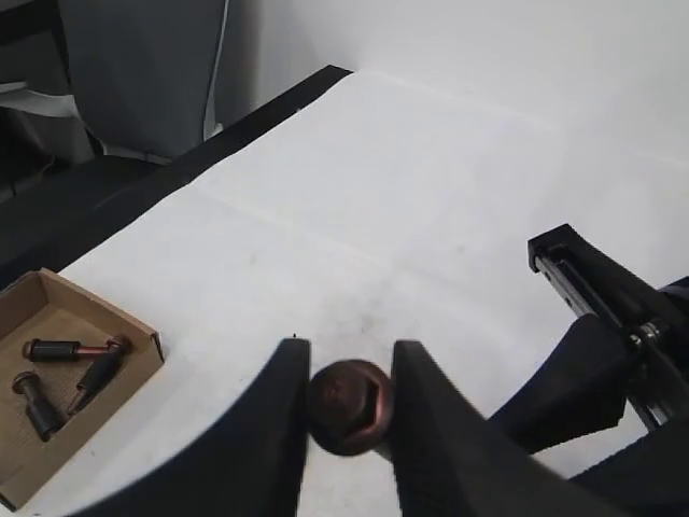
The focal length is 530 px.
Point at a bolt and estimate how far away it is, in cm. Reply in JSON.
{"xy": [350, 392], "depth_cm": 10.3}
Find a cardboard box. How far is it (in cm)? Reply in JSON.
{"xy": [44, 306], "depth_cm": 52.2}
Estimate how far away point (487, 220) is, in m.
0.615
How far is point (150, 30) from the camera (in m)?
0.971
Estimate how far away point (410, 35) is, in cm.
82.3
